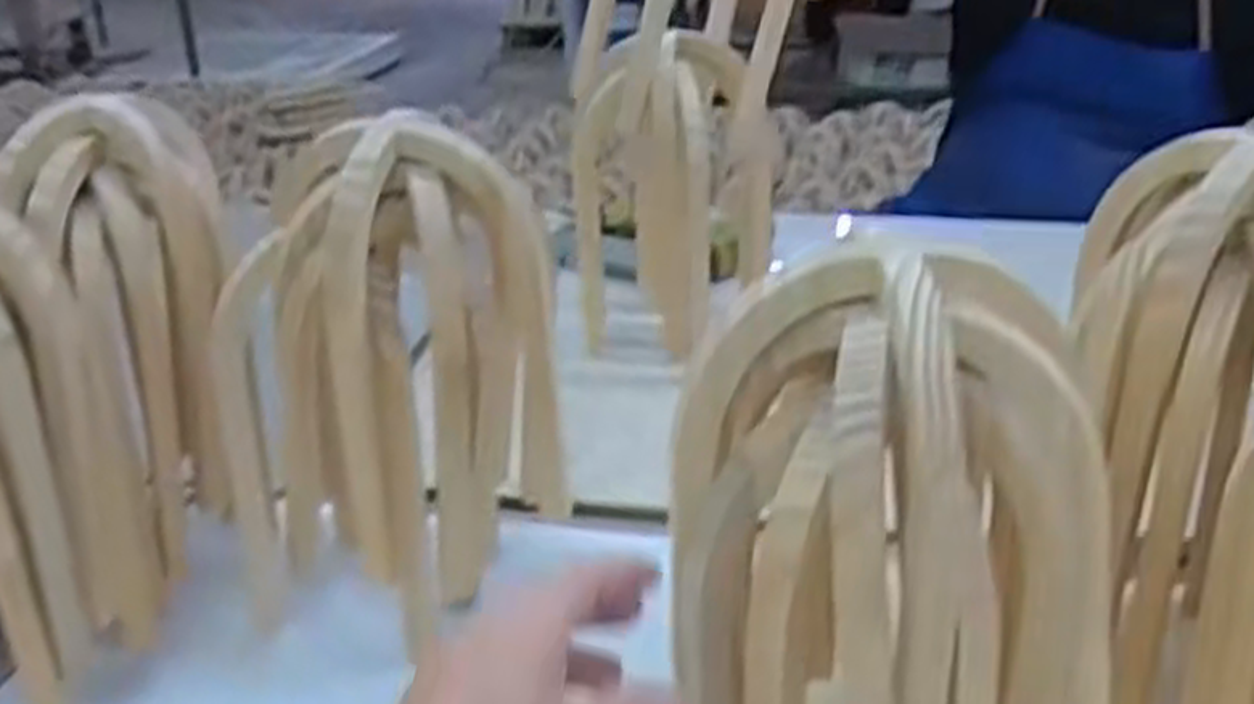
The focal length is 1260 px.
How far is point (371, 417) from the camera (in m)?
0.644
